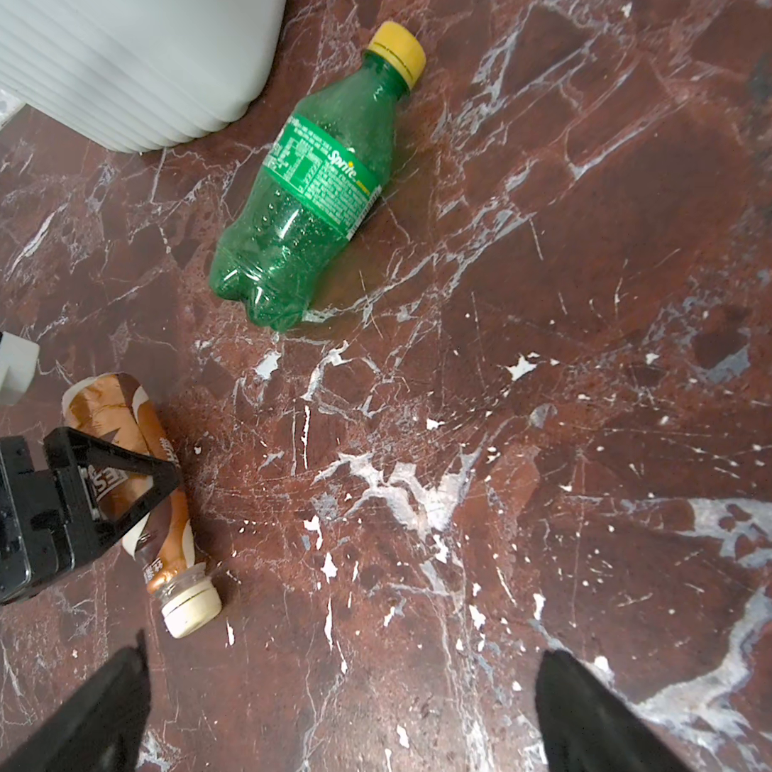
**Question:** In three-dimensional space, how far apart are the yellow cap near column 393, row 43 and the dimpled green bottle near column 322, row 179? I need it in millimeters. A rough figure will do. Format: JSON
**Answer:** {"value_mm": 74}

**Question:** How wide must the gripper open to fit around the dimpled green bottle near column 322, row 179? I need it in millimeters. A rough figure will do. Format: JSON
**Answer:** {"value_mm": 58}

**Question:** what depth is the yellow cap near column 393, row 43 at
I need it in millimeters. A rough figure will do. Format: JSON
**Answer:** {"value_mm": 243}

